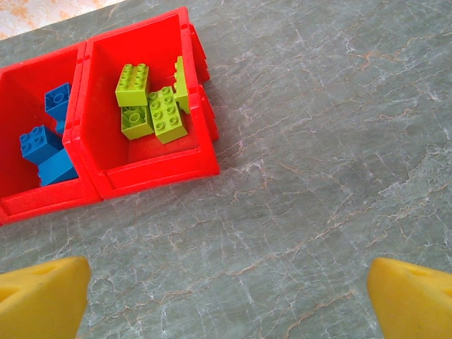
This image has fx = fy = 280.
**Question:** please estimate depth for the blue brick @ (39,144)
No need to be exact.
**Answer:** 31cm

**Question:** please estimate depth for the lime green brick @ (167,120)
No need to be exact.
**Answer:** 30cm

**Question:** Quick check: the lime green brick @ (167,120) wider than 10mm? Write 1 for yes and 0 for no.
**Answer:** 1

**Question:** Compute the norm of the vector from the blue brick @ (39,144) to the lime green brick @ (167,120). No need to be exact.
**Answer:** 15cm

